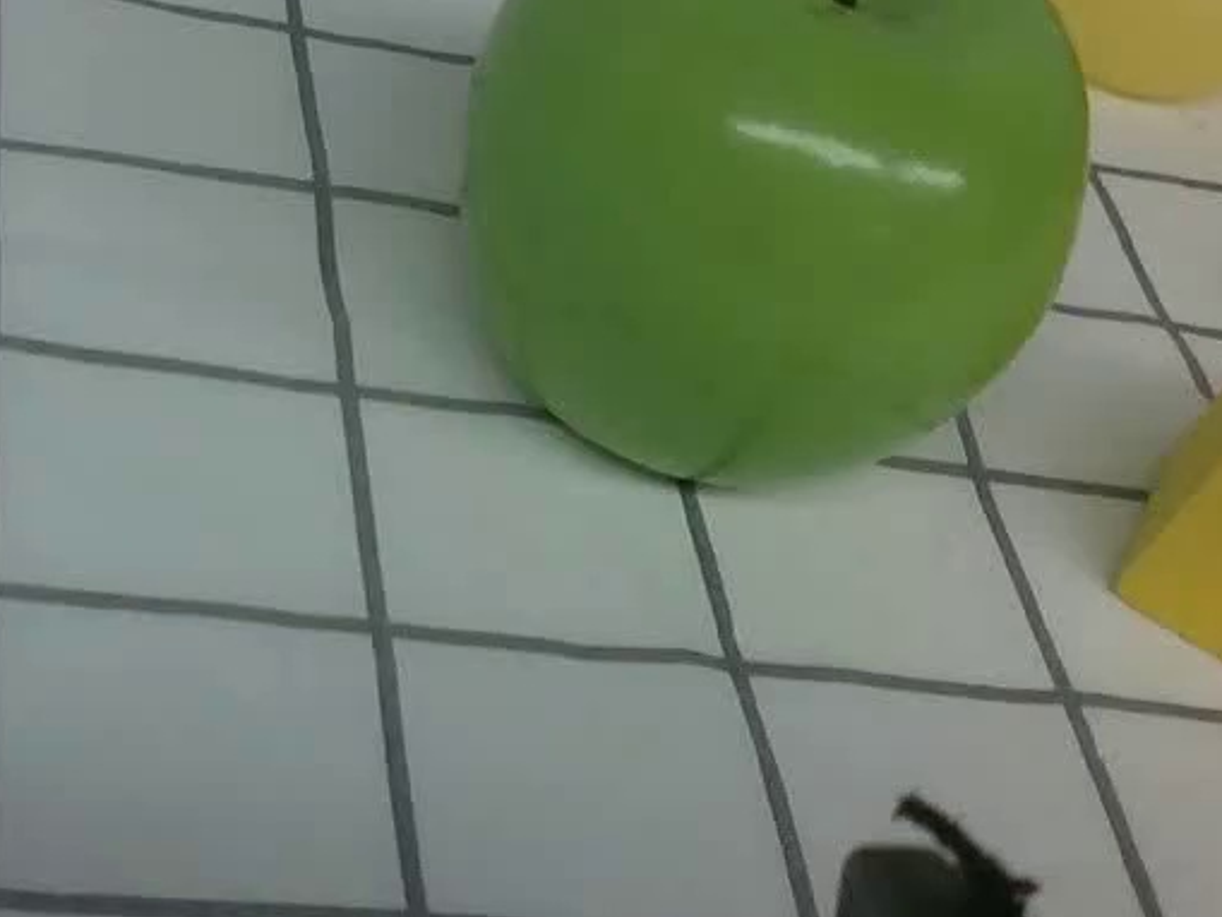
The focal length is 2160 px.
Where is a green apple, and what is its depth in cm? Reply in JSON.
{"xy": [779, 116], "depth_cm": 24.6}
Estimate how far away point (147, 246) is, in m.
0.292
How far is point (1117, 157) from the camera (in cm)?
38.1
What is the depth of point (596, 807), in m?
0.250
